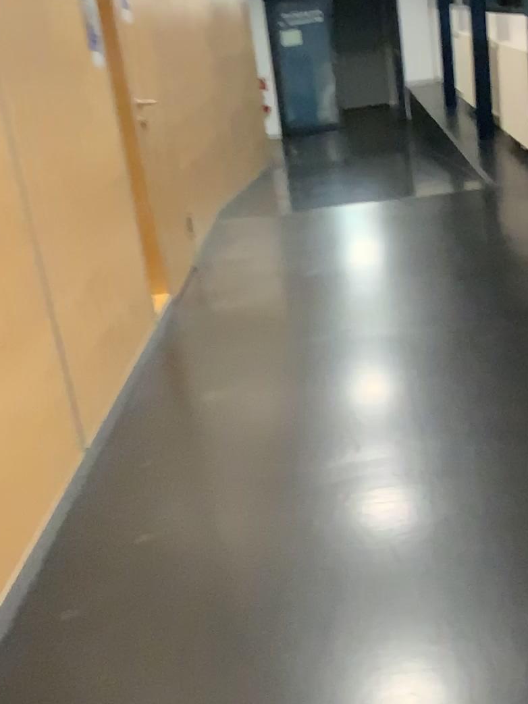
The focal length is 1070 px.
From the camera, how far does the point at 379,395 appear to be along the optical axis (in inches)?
161

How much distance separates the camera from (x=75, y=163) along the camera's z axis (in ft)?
14.0

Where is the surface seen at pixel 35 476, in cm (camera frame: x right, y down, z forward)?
(-71, 39, 333)

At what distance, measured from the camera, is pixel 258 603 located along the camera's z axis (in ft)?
9.03

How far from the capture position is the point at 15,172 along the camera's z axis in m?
3.50

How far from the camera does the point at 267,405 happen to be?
13.7 feet

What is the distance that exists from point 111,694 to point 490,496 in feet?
4.24

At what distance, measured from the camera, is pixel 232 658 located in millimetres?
2513

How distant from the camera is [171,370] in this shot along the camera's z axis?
4761 millimetres

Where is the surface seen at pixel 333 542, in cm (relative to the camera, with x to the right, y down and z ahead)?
(20, 54, 301)

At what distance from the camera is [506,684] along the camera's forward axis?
7.39ft

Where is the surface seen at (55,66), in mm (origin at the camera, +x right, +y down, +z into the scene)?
(-776, -1059, 4160)

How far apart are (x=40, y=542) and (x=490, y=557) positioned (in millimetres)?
1353

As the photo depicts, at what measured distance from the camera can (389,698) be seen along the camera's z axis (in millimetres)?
2263
